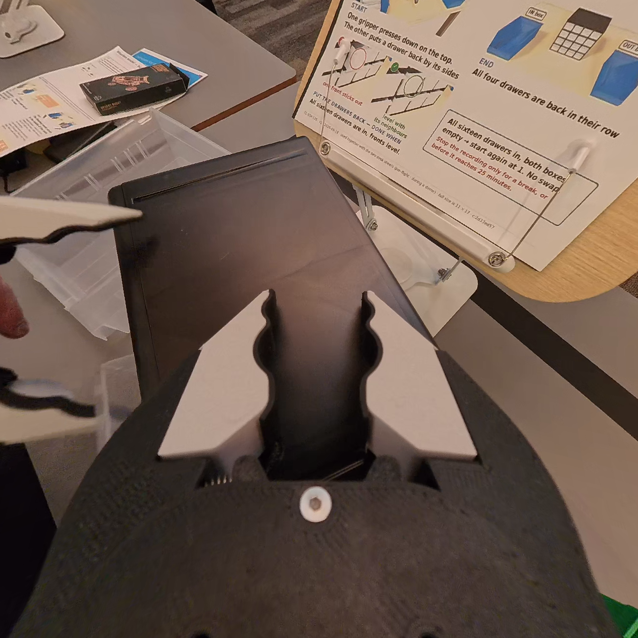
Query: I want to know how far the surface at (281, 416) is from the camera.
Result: 13 cm
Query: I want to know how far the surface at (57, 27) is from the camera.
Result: 70 cm
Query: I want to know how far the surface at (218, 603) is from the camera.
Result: 4 cm
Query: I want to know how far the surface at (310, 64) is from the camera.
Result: 27 cm
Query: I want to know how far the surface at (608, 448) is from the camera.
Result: 32 cm
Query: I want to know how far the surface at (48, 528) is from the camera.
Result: 30 cm
